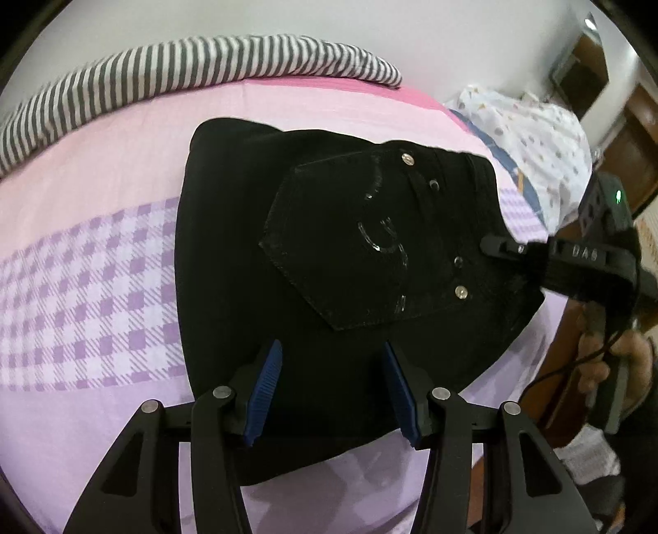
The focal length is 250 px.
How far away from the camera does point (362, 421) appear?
0.396ft

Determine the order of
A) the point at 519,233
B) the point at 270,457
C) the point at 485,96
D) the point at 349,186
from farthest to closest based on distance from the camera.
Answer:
the point at 485,96, the point at 519,233, the point at 349,186, the point at 270,457

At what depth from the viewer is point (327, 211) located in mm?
152

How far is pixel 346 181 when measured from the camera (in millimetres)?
161

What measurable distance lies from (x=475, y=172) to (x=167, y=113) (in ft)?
1.191

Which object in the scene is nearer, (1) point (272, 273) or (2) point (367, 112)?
(1) point (272, 273)

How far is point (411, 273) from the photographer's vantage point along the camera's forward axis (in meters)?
0.159

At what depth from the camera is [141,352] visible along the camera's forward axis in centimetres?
11.2

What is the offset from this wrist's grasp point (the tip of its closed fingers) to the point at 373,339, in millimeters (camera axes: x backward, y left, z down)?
(-8, -24, 1)

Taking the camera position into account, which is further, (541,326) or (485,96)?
(485,96)

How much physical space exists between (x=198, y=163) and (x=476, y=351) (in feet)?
0.757

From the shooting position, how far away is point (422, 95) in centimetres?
49.6

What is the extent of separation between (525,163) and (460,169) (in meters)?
0.688

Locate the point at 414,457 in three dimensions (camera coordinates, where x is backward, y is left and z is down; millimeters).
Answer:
(-128, -54, 118)

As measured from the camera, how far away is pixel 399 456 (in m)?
0.127

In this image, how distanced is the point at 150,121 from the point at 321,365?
1.091 feet

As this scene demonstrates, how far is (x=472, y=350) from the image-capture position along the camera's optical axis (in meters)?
0.151

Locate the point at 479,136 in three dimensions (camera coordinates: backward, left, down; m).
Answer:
(-0.588, -0.449, -0.428)

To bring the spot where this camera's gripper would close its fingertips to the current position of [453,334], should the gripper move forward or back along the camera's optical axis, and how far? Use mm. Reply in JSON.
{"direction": "forward", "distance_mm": 23}

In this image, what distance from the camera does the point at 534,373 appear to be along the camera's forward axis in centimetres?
20.9

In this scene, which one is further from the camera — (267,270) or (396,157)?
(396,157)

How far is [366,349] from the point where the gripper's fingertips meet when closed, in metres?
0.021

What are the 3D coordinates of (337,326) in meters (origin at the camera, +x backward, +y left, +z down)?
(-0.136, -0.003, 0.027)

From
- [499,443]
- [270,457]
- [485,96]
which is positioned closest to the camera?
[499,443]

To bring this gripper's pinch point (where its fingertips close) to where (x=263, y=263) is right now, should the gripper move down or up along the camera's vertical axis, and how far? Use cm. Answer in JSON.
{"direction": "up", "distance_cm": 4.2}

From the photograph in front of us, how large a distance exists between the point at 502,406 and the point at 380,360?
0.079 meters

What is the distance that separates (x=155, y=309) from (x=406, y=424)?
0.146m
